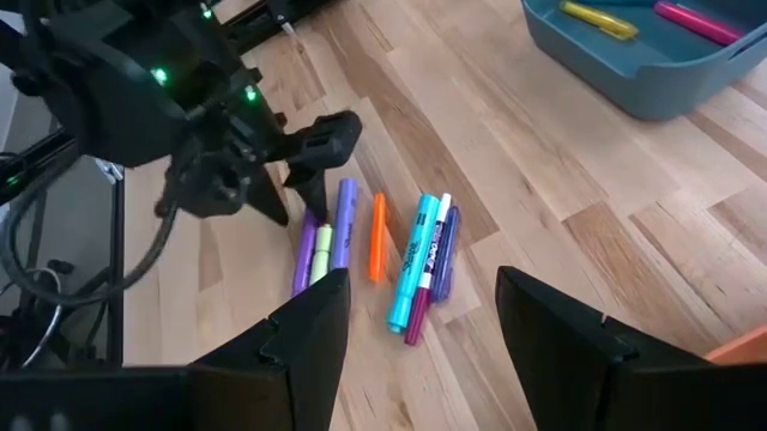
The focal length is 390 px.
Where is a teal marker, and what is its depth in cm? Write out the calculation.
Position in the image: (414, 258)
Edges: (394, 332), (431, 195)
Span in pixels = sqrt((431 - 394)^2 + (332 - 195)^2) = 142 px
Physical span ≈ 12.2 cm
Distance = focal length * physical span / span in pixels = 390 * 12.2 / 142 = 33.5 cm
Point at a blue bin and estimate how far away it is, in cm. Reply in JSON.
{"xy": [659, 72], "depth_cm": 26.8}
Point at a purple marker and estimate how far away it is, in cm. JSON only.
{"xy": [348, 187], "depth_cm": 39.0}
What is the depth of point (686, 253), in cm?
27.7
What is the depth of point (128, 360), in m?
0.405
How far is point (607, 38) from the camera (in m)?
0.380
